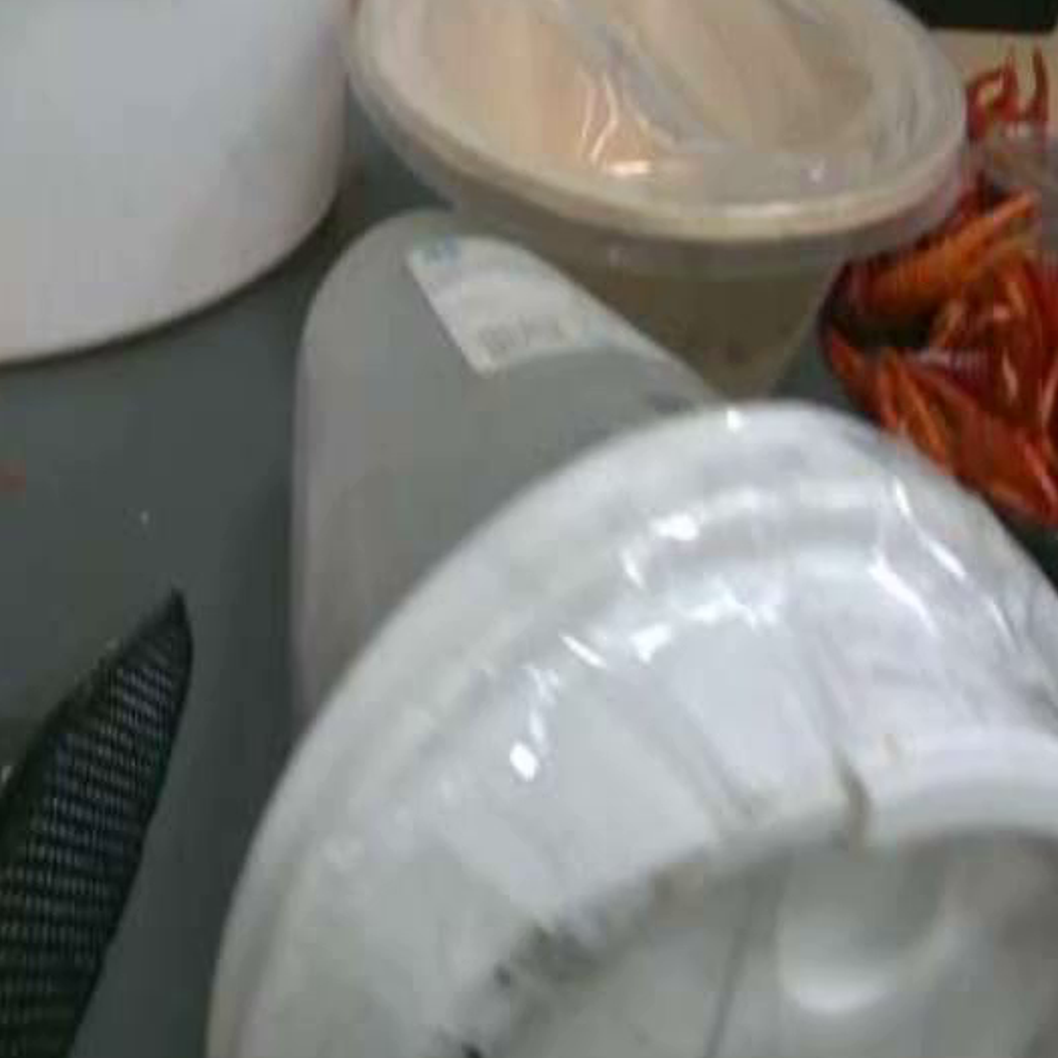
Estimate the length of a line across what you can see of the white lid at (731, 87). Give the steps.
True size ~ 13.7 cm
Edges: (357, 25), (964, 126)
Apparent size = sqrt((964 - 357)**2 + (126 - 25)**2) = 615 px
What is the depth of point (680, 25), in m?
0.293
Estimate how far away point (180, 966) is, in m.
0.148
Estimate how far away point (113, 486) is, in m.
0.231
